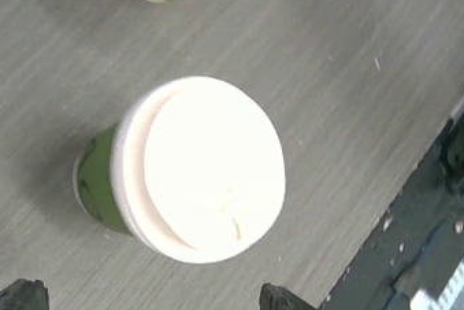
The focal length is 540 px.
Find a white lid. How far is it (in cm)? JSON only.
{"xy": [214, 172], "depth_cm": 24.7}
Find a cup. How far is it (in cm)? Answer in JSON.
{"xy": [186, 176], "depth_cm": 24.0}
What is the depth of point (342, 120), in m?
0.442
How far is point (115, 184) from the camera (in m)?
0.237
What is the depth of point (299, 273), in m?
0.425
